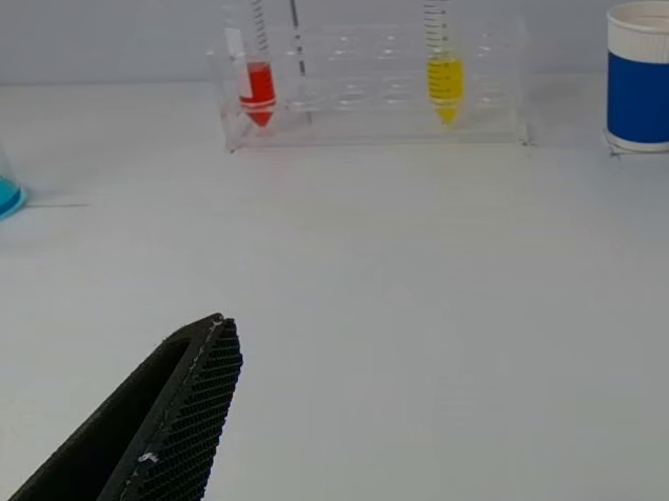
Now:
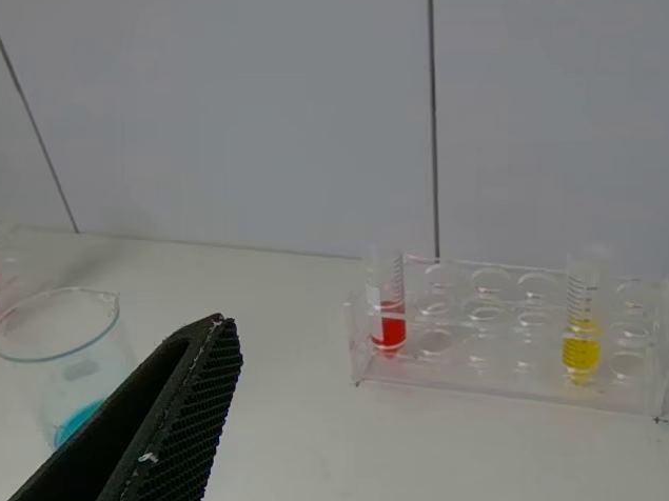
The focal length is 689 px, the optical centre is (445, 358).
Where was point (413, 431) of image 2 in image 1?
[292, 169]
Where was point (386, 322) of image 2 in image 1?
[252, 72]
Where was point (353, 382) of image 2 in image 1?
[228, 150]
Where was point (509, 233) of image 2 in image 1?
[369, 26]
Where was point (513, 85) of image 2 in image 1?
out of view
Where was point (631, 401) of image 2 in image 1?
[499, 130]
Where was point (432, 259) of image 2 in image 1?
[297, 67]
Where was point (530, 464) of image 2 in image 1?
[409, 177]
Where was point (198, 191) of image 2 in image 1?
[42, 14]
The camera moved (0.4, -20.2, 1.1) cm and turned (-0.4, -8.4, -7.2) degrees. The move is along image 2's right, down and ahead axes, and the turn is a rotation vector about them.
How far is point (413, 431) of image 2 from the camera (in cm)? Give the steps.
In image 1: (292, 169)
Lens distortion: small
Without the rotation = (292, 169) rotated by (0.4, 8.4, 7.2) degrees = (419, 156)
Shift in y = 156 - 431 = -275 px
Pixels from centre = 156 - 358 = -202 px
Depth = (focal length × move down - pixels from centre × move ahead) / shift = (689 × (-20.2) - (-202) × 1.1) / (-275) = (-13917.8 - (-222.2)) / (-275) = -13695.6 / (-275) = 49.8 cm
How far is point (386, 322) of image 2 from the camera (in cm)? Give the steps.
In image 1: (252, 72)
Lens distortion: small
Without the rotation = (252, 72) rotated by (0.4, 8.4, 7.2) degrees = (393, 59)
Shift in y = 59 - 322 = -263 px
Pixels from centre = 59 - 358 = -299 px
Depth = (focal length × move down - pixels from centre × move ahead) / shift = (689 × (-20.2) - (-299) × 1.1) / (-263) = (-13917.8 - (-328.9)) / (-263) = -13588.9 / (-263) = 51.7 cm
